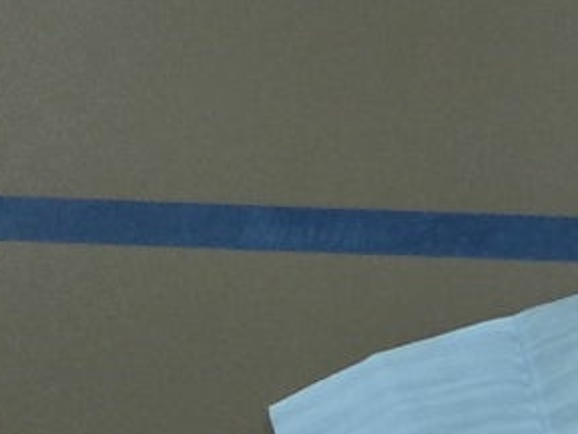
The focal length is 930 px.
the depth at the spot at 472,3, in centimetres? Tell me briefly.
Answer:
The depth of the spot at 472,3 is 21.0 centimetres.
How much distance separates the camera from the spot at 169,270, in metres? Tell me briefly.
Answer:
The spot at 169,270 has a depth from the camera of 0.193 metres.
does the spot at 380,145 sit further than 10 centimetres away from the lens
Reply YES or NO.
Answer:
YES
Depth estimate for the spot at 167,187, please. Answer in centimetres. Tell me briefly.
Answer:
The range from the camera to the spot at 167,187 is 20.1 centimetres.
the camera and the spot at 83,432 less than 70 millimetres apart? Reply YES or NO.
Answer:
NO
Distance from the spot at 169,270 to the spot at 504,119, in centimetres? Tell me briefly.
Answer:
From the spot at 504,119 to the spot at 169,270 it is 7.7 centimetres.
